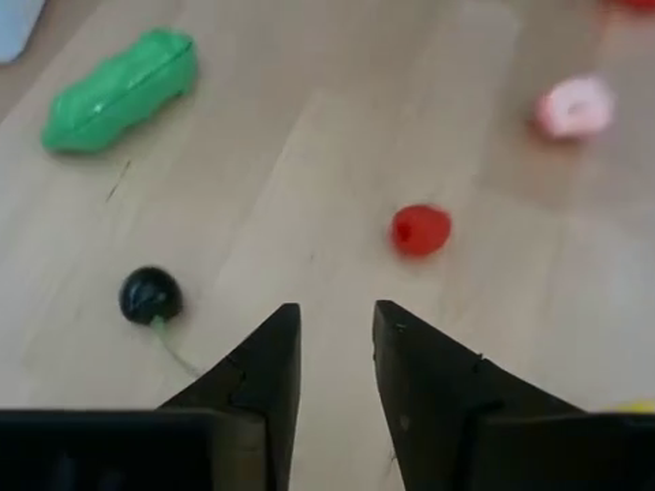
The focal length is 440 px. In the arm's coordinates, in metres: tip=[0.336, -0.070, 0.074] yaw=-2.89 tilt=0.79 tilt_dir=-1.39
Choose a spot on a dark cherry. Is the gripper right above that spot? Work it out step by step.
Dark cherry: at (149, 295)
Going straight down, the gripper lands at: (298, 377)
Error right in the image ~ -0.059 m
Error up in the image ~ 0.028 m
Image right, in the arm's axes = (cos(yaw), sin(yaw)) = (cos(-2.89), sin(-2.89)) = (-0.969, -0.249)
Image up, in the arm's axes = (-sin(yaw), cos(yaw)) = (0.249, -0.969)
Move = error right * image right + error up * image up = -0.059 * (-0.969, -0.249) + 0.028 * (0.249, -0.969) = (0.064, -0.012) m
Target = tip + move = (0.336, -0.070) + (0.064, -0.012) = (0.400, -0.082) m
Distance to move = sqrt(0.064**2 + (-0.012)**2) = 0.065 m
Lined up (within 0.02 m)? 0.065 >= 0.02, so no
